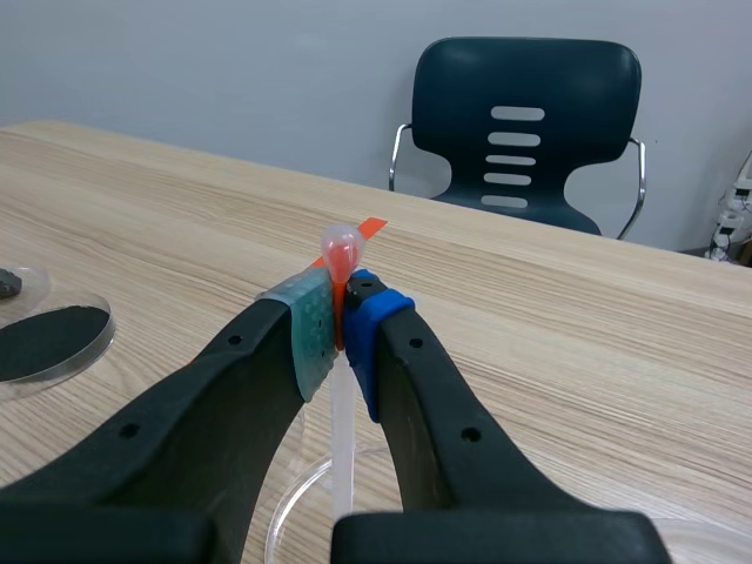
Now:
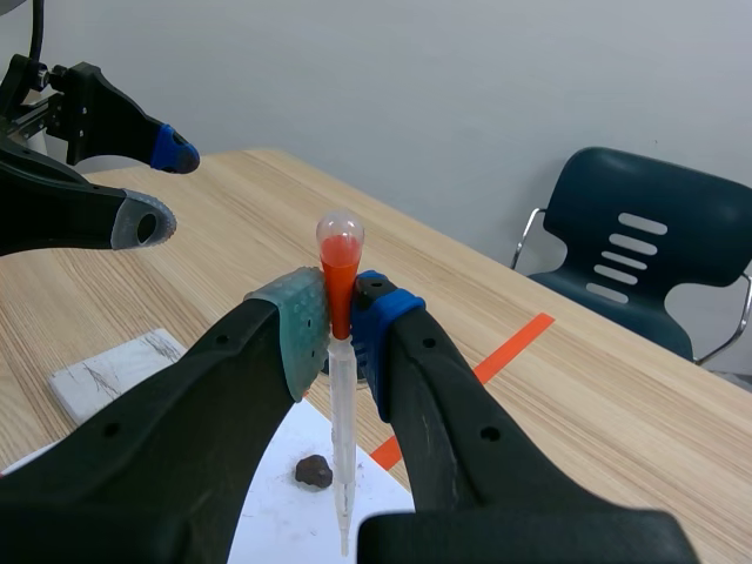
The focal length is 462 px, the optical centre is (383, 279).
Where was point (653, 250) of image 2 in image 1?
[537, 140]
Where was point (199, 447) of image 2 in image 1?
on the gripper
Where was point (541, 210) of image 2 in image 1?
[406, 127]
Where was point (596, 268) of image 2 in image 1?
[486, 177]
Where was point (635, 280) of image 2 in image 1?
[528, 179]
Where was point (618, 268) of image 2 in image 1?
[508, 171]
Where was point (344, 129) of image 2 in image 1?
[157, 87]
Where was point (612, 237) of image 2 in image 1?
[491, 137]
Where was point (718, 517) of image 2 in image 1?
[612, 423]
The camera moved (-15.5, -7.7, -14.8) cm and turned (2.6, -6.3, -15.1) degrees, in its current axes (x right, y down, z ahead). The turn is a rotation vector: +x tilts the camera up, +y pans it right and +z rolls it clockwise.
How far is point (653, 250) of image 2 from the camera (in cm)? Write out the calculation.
Same point in image 1: (537, 140)
Lens distortion: small
With the camera's turn undone = (537, 140) rotated by (-2.6, 6.3, 15.1) degrees = (623, 209)
Parallax in y = 209 - 250 = -41 px
Pixels from centre = 209 - 279 = -70 px
Depth = (focal length * move down - pixels from centre * move ahead) / parallax = (462 * (-7.7) - (-70) * (-14.8)) / (-41) = (-3557.4 - 1036) / (-41) = -4593.4 / (-41) = 112.0 cm
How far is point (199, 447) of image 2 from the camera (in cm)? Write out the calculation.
Same point in image 1: it moves with the camera, so can't triangulate
Estimated depth ~ 7.3 cm
